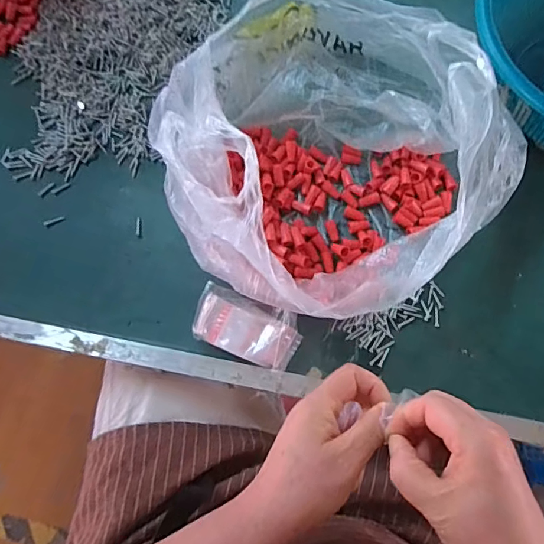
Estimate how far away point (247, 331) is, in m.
0.429
